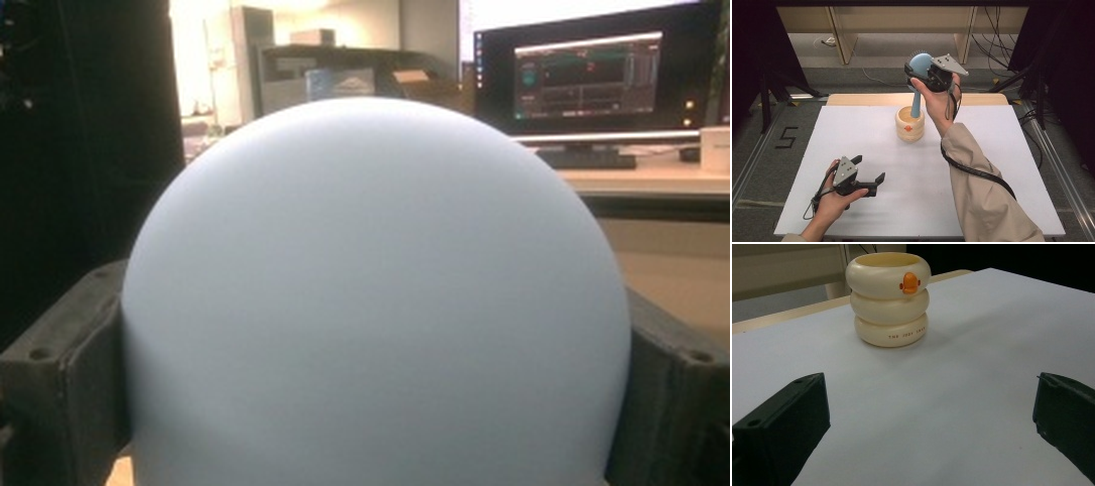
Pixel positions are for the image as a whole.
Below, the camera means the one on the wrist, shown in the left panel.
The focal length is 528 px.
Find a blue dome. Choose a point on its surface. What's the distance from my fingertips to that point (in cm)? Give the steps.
Where the fingertips would meet: at (335, 282), depth ≈ 11.2 cm
Blue dome: at (373, 325), depth ≈ 6.6 cm
Ahead = object depth - fingertip depth = 6.6 - 11.2 = -4.6 cm
Right of the fingertips ≈ 0.1 cm
Down from the fingertips ≈ 0.3 cm
Distance = sqrt(ahead^2 + right^2 + down^2) = sqrt((-4.6)^2 + 0.1^2 + 0.3^2) = 4.6 cm
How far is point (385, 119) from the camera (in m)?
0.074
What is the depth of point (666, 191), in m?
0.836
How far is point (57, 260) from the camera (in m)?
1.337
